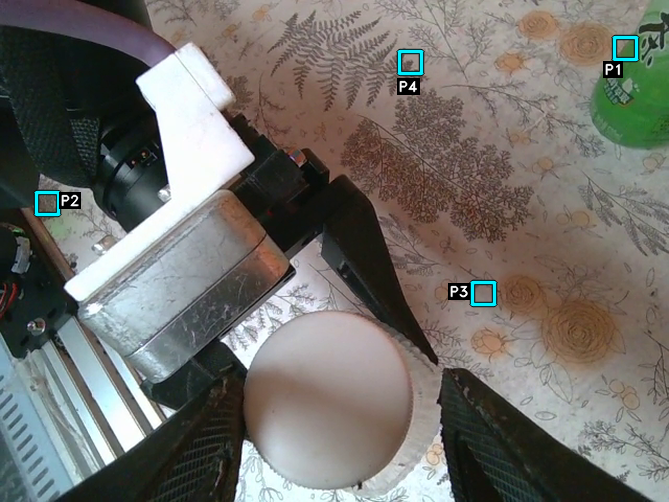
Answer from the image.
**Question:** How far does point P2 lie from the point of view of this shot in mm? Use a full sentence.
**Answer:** Relative to the camera, point P2 sits at a depth of 414mm.

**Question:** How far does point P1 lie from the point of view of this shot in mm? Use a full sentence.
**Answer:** From the lens, point P1 is about 241mm away.

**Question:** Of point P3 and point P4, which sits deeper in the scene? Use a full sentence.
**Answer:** Between point P4 and point P3, the one that lies farther from the camera is point P4.

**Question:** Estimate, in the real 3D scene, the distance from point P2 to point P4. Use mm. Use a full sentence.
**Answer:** Between point P2 and point P4, the distance is 383mm.

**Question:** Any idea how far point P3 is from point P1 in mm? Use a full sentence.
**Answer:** Point P1 lies at a distance from point P3 of about 171mm.

